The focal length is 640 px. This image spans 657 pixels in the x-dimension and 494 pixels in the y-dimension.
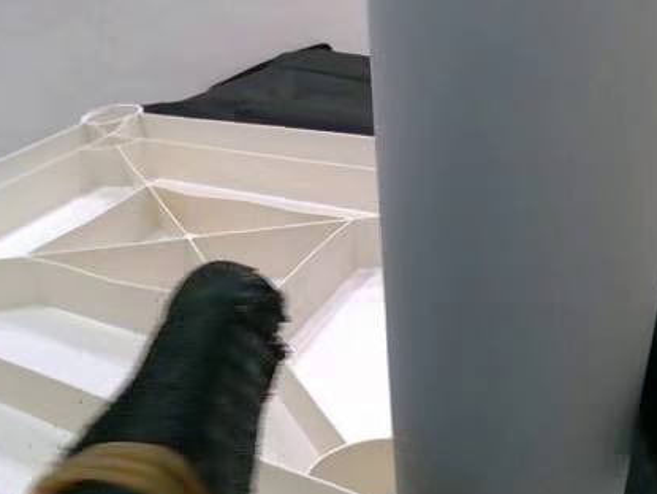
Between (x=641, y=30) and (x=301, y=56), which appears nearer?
(x=641, y=30)

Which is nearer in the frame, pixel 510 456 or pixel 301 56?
pixel 510 456

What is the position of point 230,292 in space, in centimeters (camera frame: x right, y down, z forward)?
(-1.2, 0.6, 8.4)

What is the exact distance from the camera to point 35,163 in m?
0.508

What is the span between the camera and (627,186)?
6.3 cm

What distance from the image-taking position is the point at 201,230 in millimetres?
436

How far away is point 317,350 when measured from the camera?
30.6cm

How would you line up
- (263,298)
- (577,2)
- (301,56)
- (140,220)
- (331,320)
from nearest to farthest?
(577,2) < (263,298) < (331,320) < (140,220) < (301,56)

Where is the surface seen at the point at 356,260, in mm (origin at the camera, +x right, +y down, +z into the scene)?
(18, 8, 374)

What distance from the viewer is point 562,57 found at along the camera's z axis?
5.9 centimetres

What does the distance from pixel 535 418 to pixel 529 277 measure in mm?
18

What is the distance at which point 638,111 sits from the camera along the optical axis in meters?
0.061

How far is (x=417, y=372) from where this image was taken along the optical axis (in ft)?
0.261

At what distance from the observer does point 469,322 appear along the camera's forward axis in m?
0.072

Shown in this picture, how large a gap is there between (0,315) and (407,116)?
0.363 meters

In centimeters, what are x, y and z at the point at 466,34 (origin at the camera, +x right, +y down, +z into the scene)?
(1.4, -2.1, 6.1)

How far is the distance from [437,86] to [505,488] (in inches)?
2.00

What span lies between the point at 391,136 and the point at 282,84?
717 mm

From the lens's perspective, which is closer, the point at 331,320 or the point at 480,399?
the point at 480,399

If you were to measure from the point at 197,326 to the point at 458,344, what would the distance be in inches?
1.25

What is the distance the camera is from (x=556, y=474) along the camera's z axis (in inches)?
3.01

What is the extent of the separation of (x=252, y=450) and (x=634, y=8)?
62 mm

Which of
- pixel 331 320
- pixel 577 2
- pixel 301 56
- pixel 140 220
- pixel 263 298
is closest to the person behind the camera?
pixel 577 2
